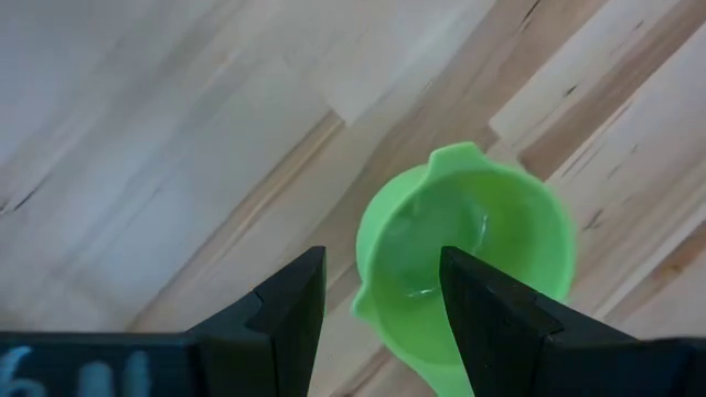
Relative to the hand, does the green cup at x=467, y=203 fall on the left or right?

right

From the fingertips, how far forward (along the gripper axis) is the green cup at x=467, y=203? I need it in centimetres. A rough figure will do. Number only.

6

